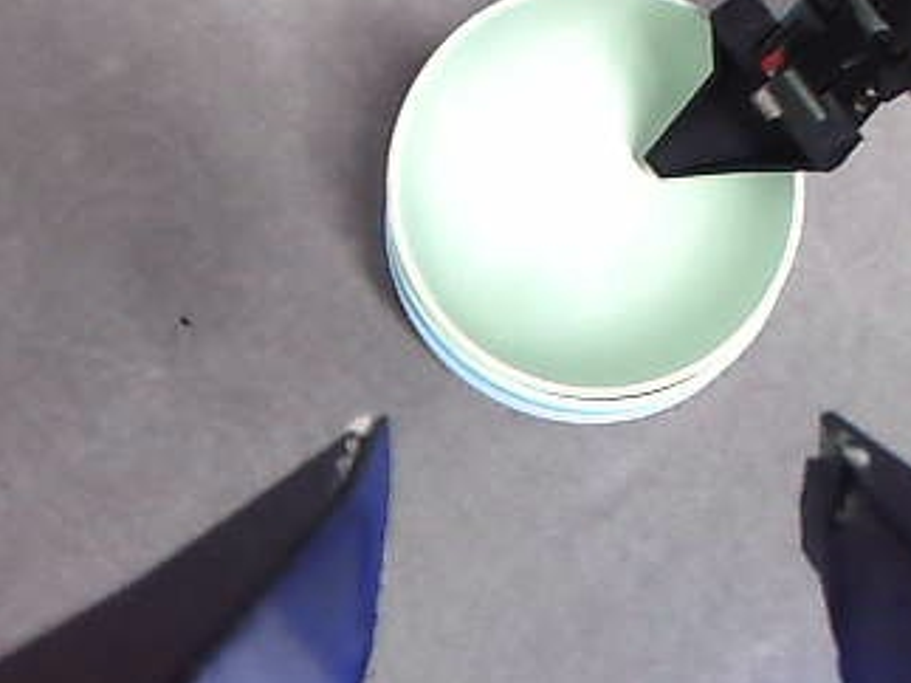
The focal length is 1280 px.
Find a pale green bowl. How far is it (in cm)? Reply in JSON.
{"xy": [576, 272], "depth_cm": 43.1}
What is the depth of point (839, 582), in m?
0.115
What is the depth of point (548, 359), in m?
0.410
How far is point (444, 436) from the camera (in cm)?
46.4
